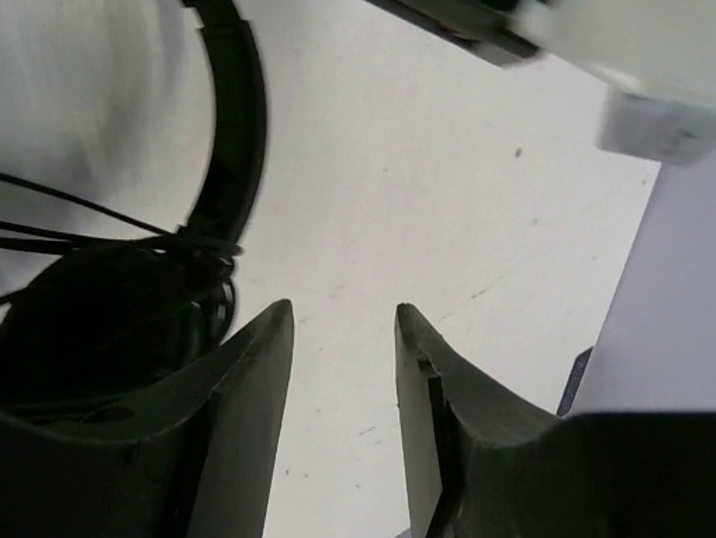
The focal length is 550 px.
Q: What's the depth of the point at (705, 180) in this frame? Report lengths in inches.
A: 18.9 in.
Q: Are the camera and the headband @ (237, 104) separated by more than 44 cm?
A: No.
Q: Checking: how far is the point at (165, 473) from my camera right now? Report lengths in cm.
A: 6.1 cm.
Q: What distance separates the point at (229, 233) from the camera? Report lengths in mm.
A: 180 mm.
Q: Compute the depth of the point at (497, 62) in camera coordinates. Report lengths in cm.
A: 10.3 cm.
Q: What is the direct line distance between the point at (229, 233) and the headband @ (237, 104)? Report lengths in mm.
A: 42 mm.
